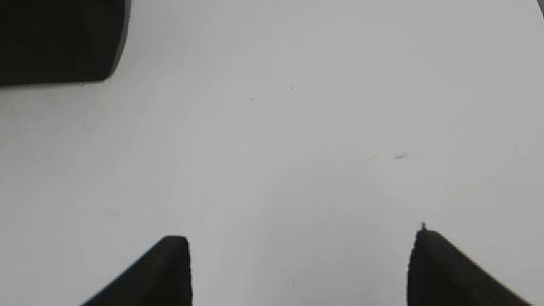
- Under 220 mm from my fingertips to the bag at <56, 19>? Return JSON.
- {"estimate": false}
